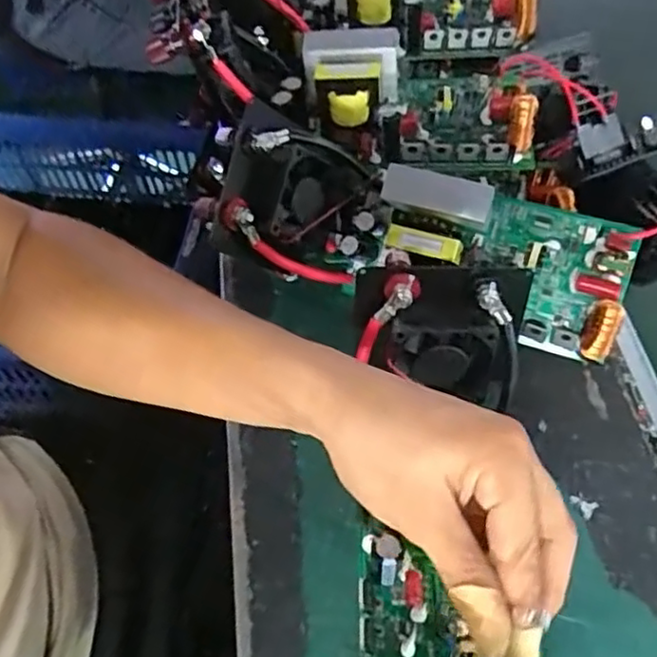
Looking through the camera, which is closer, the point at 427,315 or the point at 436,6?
the point at 427,315

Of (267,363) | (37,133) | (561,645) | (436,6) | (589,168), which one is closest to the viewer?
(267,363)

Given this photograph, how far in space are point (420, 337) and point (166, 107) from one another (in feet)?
2.934

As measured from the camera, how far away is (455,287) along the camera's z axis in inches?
14.82

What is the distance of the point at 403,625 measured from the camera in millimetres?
360

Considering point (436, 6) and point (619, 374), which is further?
point (436, 6)

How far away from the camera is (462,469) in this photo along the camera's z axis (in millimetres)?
265

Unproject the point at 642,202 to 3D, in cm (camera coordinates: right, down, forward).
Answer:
(23.4, -9.4, 49.6)

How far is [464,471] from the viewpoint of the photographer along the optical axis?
0.265 m

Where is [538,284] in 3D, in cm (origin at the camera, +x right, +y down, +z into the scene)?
(14.6, -3.1, 46.4)

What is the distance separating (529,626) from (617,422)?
8.43 inches

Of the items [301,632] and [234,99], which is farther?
[234,99]

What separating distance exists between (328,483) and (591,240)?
0.781 ft

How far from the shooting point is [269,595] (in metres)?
0.381

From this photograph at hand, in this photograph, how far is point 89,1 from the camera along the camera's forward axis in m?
1.077

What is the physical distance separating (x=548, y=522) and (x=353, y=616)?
144 mm

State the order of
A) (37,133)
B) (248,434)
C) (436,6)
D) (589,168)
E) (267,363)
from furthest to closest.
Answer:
(37,133)
(436,6)
(589,168)
(248,434)
(267,363)

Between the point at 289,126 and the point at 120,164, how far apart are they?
0.875 meters

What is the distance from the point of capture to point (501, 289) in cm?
37.5

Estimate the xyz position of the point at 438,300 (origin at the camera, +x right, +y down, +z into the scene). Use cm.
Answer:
(6.2, -1.6, 37.9)

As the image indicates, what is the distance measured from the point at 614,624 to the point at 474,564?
0.154m

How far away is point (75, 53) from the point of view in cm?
111.8

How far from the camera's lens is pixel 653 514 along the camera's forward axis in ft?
1.301
